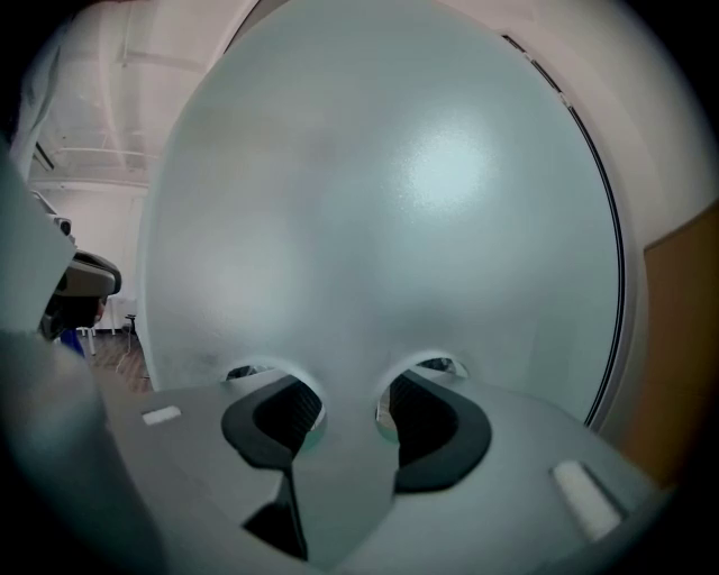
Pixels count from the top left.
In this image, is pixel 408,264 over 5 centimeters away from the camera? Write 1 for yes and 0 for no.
1

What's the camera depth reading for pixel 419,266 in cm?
Approximately 9.2 centimeters.

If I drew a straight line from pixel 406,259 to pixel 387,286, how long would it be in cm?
Roughly 1.8 centimeters in a straight line.

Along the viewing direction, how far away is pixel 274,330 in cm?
I'd estimate 9.3 centimeters.

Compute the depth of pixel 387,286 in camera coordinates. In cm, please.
I'd estimate 9.3 centimeters.

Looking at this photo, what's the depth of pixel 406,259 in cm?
It's roughly 9.2 centimeters from the lens.

